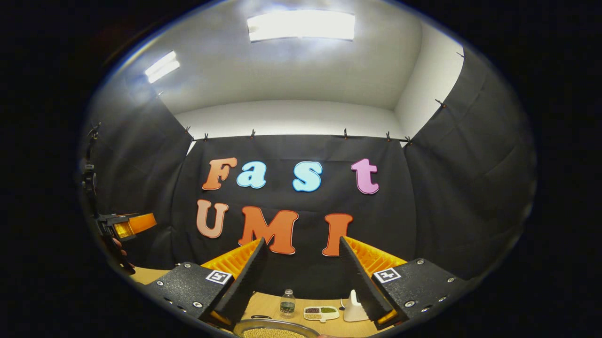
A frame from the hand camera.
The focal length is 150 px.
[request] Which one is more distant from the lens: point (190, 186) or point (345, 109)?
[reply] point (345, 109)
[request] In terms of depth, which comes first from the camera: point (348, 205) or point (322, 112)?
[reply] point (348, 205)
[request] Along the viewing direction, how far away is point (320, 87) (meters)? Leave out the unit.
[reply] 1.50
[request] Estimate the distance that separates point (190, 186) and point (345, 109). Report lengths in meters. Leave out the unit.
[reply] 1.79
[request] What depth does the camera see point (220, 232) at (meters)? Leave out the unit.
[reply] 0.69
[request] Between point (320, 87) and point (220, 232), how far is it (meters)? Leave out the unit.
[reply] 1.85
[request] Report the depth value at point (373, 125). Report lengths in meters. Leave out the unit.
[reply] 1.48
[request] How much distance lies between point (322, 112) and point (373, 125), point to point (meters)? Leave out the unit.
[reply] 0.61
